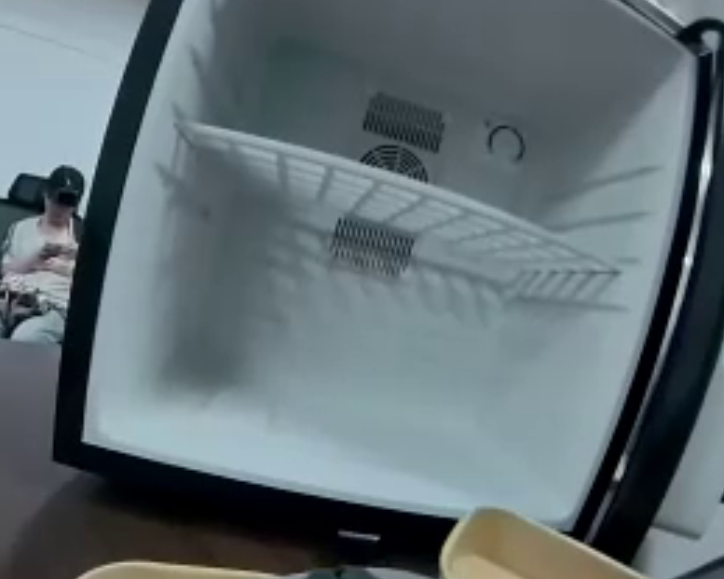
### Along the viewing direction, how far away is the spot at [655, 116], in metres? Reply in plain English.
The camera sees the spot at [655, 116] at a depth of 0.33 m.

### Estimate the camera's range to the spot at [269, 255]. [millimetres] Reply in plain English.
The spot at [269, 255] is at a depth of 456 mm.

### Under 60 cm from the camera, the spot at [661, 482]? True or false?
true

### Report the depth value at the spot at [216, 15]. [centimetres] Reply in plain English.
In this image, the depth of the spot at [216, 15] is roughly 27 cm.

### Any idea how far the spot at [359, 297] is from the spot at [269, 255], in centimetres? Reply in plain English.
The distance of the spot at [359, 297] from the spot at [269, 255] is about 11 cm.

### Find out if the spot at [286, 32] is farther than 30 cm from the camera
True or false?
true

